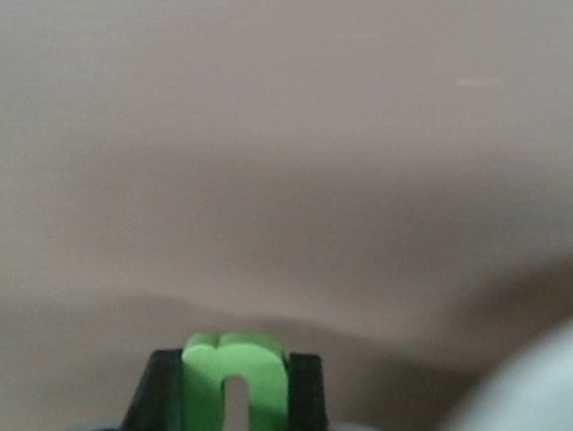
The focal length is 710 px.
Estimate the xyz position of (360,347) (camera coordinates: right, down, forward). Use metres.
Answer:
(0.020, 0.035, 0.193)

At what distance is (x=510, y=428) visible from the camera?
17.4 centimetres

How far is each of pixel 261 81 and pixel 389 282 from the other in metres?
0.06

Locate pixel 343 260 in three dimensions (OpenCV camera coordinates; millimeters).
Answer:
(15, 11, 187)

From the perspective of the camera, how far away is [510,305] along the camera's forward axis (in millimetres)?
191

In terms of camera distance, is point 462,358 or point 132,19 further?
point 462,358

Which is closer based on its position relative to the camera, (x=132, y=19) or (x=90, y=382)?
(x=132, y=19)

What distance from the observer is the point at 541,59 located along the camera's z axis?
0.580 feet

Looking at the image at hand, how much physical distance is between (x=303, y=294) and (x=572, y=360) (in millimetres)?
67

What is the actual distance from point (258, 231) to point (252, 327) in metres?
0.03

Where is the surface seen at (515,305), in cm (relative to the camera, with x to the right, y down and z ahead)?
(6.1, 2.4, 19.1)

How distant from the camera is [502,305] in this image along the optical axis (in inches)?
7.53

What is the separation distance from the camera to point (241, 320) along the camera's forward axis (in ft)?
0.62

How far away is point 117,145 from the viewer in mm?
178

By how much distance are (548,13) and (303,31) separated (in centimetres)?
6.2

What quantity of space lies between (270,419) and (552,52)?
0.11 metres

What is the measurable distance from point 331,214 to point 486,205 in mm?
41

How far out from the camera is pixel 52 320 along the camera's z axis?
0.19m

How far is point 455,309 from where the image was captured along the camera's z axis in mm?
191

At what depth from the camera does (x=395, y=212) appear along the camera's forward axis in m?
0.18
